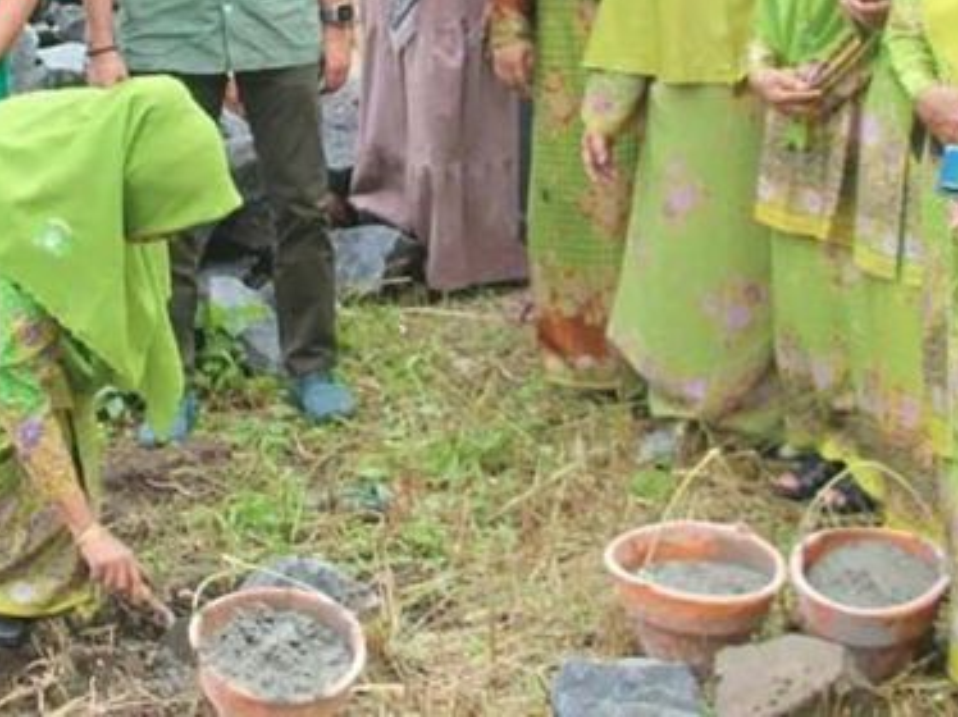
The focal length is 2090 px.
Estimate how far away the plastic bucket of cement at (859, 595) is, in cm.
357.6
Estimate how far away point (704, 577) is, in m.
3.66
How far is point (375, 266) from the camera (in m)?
6.00
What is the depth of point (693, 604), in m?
3.56
